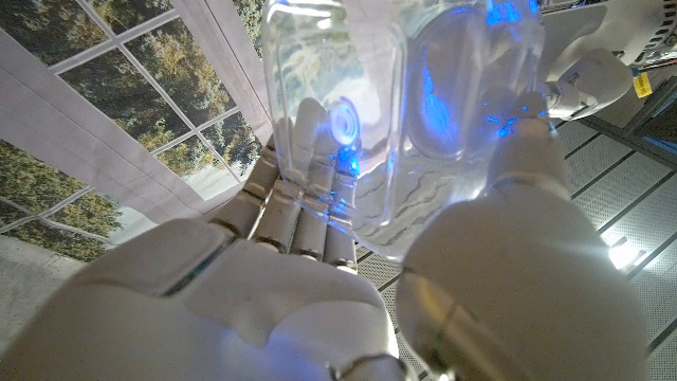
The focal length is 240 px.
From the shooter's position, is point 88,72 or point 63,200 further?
point 63,200

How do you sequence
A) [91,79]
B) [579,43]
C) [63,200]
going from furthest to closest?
1. [63,200]
2. [91,79]
3. [579,43]

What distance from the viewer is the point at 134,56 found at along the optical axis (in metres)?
0.44

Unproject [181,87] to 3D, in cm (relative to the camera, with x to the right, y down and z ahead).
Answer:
(-34.5, -22.1, 50.7)

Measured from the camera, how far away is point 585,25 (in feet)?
0.62

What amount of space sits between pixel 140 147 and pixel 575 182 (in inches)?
78.90

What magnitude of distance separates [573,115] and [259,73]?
57.1 cm

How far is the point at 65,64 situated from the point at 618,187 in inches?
86.85

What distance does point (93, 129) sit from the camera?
48.4 cm

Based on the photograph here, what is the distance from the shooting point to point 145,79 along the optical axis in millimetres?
471

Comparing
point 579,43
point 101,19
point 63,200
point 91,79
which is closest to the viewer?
point 579,43

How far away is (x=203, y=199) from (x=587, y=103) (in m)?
0.82

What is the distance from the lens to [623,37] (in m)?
0.19

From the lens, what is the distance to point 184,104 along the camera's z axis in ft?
1.74

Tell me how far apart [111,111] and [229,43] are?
0.27 m

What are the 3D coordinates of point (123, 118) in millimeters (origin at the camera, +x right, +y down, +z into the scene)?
(-457, -156, 494)

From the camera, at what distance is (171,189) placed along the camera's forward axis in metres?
0.65

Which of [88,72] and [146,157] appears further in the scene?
[146,157]

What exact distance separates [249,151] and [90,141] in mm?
317

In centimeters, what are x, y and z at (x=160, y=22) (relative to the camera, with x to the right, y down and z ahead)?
(-33.0, -29.5, 42.9)

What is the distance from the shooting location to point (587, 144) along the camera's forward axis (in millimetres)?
1494

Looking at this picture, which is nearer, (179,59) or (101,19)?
(101,19)

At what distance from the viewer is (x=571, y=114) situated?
0.22m
